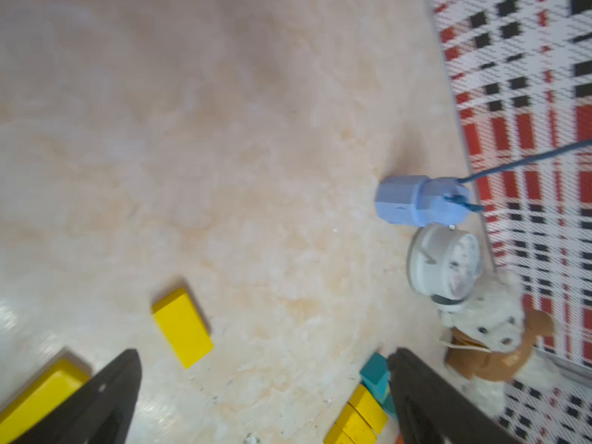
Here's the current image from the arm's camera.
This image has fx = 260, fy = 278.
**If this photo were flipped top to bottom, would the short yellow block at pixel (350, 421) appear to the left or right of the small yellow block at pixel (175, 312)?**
Right

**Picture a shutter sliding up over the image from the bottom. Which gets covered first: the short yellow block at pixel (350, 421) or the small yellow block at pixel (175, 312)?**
The short yellow block

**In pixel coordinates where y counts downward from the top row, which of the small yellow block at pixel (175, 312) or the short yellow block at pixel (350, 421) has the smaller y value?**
The small yellow block

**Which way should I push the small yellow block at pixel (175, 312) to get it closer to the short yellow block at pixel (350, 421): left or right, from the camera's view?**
Right

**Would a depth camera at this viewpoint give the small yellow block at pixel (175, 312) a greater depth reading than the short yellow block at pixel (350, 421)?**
No

